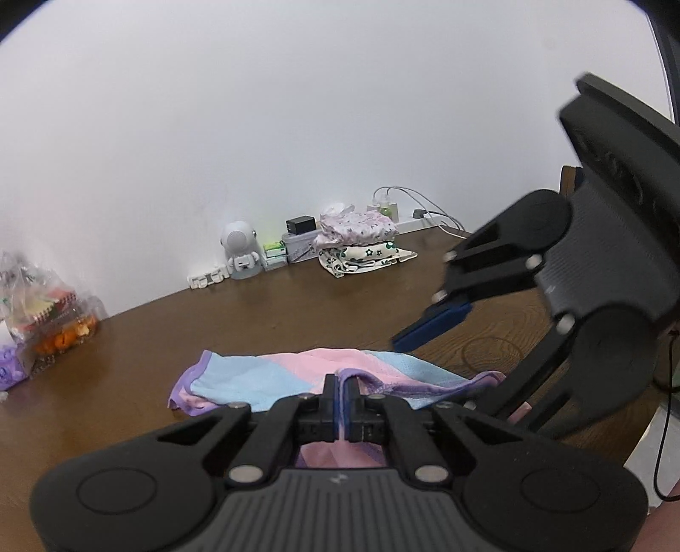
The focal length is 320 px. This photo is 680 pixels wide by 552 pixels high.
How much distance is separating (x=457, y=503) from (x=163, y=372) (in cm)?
48.1

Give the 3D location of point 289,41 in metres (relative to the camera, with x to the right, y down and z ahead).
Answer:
(-0.131, -0.655, 0.587)

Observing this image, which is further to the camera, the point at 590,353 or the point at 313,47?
the point at 313,47

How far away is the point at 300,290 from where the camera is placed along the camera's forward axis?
2.005 feet

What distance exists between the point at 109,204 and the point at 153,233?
14.1cm

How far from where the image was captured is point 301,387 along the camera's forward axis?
1.139ft

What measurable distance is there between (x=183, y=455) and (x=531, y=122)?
1353 mm

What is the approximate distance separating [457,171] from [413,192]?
181 millimetres

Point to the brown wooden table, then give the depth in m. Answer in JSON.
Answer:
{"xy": [204, 319], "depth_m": 0.567}

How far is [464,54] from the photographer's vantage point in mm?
735

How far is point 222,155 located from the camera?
2.160 feet

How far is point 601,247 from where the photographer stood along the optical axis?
0.12 metres

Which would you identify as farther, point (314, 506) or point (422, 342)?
point (422, 342)

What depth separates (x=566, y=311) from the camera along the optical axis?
131mm

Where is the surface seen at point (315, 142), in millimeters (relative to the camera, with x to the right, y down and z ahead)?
(-67, -404, 724)

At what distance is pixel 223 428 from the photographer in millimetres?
81

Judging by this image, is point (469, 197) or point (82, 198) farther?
point (469, 197)

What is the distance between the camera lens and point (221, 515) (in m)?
0.05
